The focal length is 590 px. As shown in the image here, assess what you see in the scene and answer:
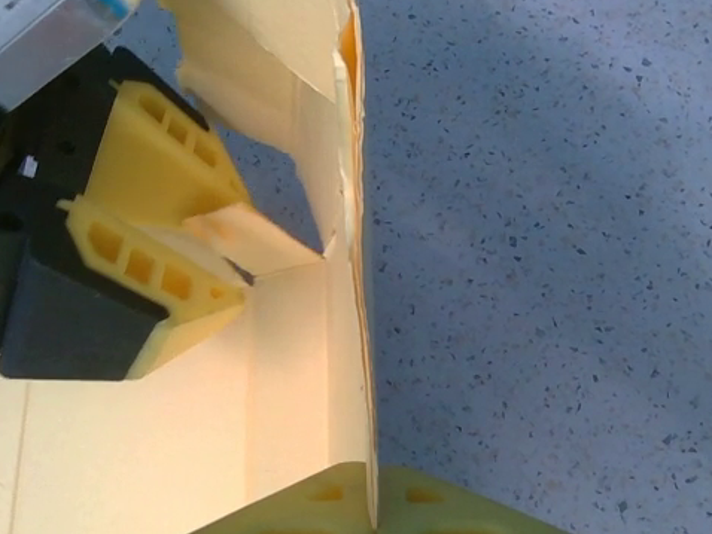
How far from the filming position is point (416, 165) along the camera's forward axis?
0.858ft

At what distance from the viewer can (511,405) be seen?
230mm

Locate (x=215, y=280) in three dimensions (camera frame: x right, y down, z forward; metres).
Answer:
(-0.043, 0.004, 0.178)

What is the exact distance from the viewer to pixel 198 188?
0.654 ft

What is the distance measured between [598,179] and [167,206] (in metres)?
0.18

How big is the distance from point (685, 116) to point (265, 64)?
19.0 cm

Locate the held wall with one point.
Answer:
(352, 243)

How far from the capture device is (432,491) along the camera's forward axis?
0.260 ft

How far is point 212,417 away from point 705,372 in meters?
0.20

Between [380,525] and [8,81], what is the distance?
0.12 metres

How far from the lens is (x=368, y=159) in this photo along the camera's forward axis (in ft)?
0.87

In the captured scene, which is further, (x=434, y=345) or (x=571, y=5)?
(x=571, y=5)

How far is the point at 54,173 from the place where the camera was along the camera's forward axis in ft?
0.51

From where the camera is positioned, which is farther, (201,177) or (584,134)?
(584,134)

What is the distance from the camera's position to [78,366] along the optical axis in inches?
6.59

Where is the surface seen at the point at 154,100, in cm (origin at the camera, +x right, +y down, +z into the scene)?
(-6.6, -5.4, 19.2)

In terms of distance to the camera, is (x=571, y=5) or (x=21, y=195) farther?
(x=571, y=5)

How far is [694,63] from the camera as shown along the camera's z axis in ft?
0.85
